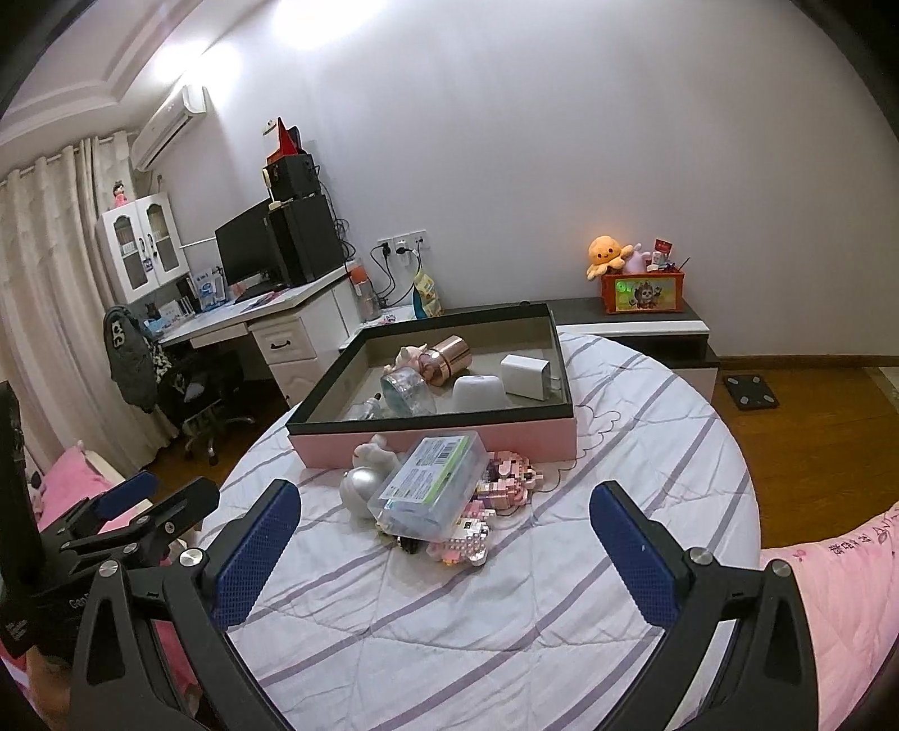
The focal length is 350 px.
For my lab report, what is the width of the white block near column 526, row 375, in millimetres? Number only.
57
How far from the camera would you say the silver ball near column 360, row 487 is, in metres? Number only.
0.268
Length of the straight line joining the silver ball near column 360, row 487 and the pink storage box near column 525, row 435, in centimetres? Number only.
14.1
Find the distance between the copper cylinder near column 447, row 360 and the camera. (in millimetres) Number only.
416
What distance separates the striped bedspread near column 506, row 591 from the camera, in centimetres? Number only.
19.8
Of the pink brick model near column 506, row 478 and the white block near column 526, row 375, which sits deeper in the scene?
white block
